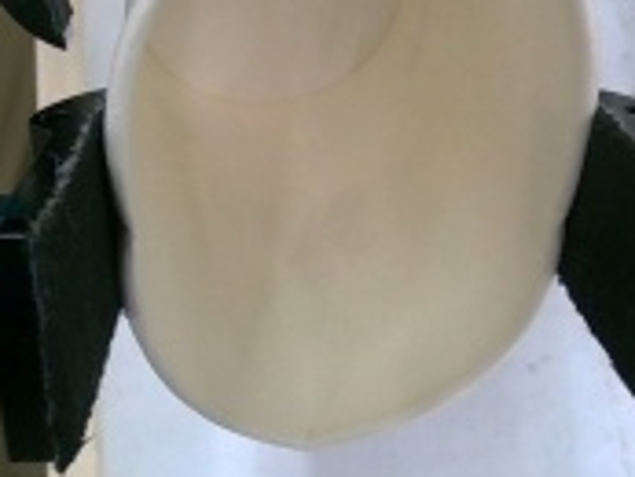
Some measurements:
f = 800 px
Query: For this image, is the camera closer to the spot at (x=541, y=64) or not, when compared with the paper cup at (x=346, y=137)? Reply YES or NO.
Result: YES.
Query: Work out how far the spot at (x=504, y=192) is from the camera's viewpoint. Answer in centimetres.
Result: 11.0 cm.
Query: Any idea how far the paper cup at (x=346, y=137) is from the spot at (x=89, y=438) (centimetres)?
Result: 12.2 cm.
